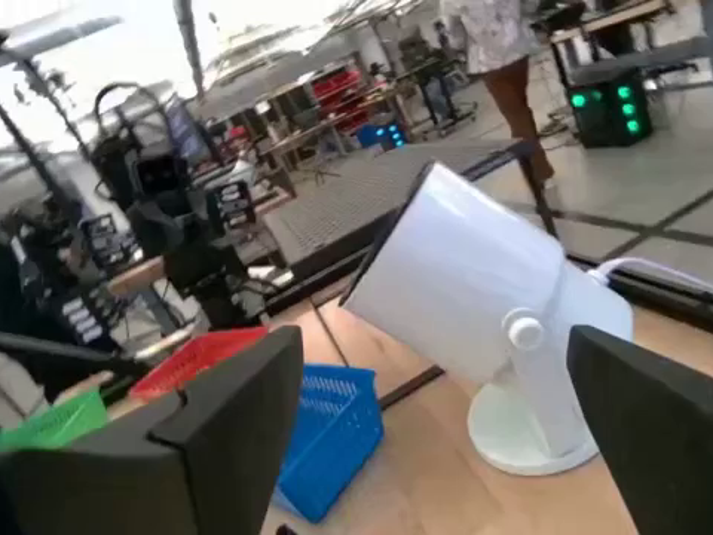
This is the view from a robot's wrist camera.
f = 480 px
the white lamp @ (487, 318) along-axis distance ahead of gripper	13.0cm
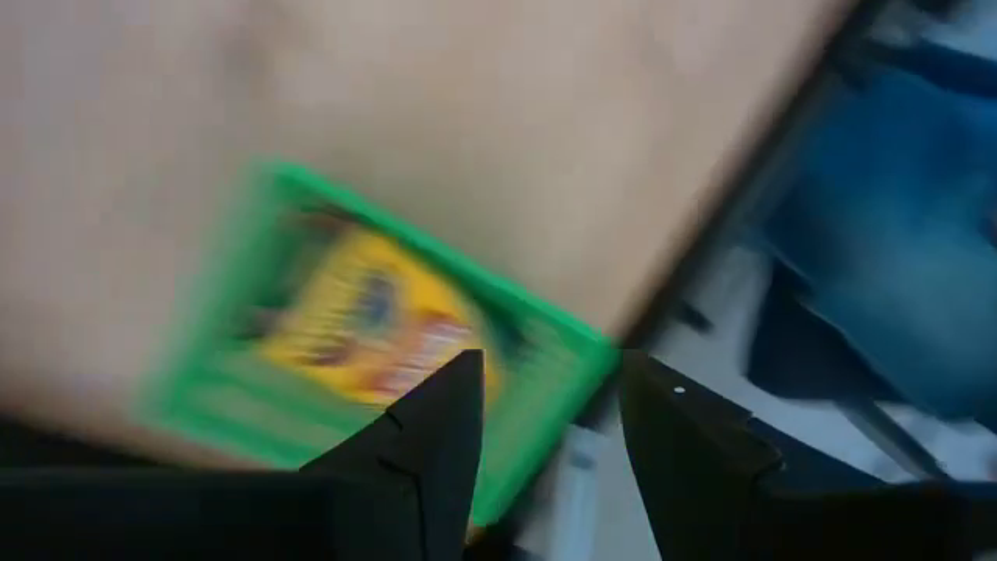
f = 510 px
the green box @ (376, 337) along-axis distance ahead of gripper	12.1cm
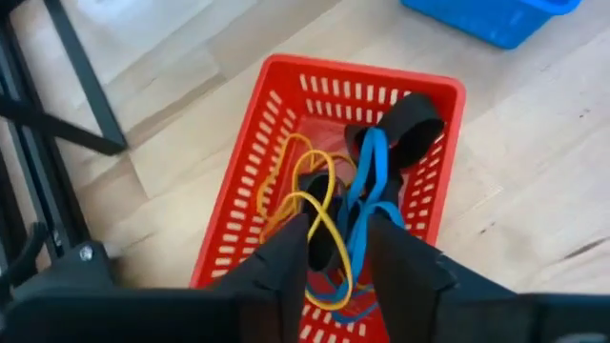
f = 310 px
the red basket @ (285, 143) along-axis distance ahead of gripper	11.4cm
